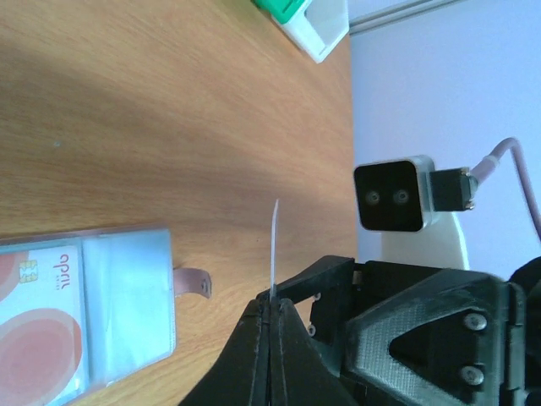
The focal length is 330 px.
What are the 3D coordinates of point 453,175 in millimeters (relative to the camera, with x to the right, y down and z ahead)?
(98, -13, 174)

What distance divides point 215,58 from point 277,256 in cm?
24.6

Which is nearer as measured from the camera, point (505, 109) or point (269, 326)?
point (269, 326)

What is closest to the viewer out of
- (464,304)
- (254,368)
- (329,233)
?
(254,368)

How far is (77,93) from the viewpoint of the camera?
216 mm

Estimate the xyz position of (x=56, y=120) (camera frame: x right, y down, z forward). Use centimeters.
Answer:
(-13.2, -5.0, 20.4)

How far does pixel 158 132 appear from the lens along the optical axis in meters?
0.273

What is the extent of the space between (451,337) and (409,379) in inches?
1.45

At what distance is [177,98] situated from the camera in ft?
0.965

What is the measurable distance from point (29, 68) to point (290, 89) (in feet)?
1.180

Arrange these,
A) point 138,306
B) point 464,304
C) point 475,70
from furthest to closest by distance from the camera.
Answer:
point 475,70 → point 138,306 → point 464,304

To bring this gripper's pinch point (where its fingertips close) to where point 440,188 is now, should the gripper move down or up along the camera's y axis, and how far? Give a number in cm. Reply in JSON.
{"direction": "up", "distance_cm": 4.0}

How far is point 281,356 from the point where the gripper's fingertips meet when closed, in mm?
32

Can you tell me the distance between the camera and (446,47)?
0.733 meters

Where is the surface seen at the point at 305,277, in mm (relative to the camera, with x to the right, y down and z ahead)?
(19, 40, 169)

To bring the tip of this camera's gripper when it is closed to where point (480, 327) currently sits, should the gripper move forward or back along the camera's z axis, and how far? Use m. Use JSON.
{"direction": "forward", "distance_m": 0.037}

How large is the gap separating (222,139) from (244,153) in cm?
4.0

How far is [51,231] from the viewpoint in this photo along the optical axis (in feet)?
0.649

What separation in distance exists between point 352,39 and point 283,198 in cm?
60.4

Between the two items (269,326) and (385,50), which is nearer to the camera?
(269,326)

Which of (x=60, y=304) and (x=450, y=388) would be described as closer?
(x=450, y=388)

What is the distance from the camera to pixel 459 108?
0.706 meters

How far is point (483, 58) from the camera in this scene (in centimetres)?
69.4

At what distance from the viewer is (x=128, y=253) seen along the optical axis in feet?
0.747

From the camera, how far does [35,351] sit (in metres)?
0.176

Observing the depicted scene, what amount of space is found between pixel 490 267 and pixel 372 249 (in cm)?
22.9

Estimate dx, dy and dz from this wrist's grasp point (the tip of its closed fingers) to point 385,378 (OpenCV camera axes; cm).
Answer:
(3.8, 2.6, 1.4)
